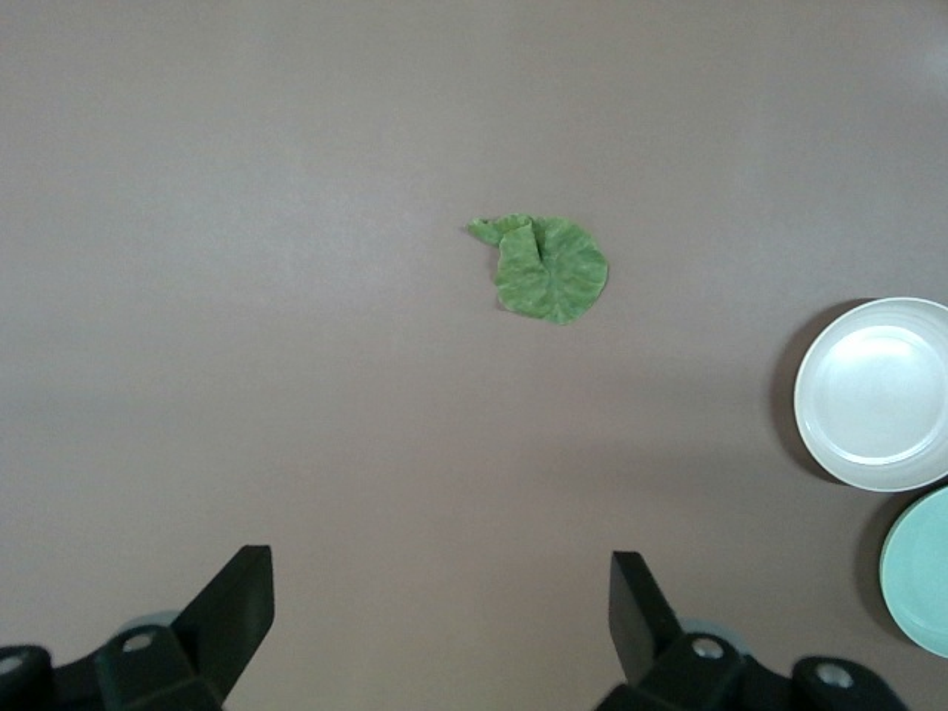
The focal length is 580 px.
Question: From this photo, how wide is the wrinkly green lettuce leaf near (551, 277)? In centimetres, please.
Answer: 10.8

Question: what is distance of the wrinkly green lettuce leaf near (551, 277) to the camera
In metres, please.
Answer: 0.590

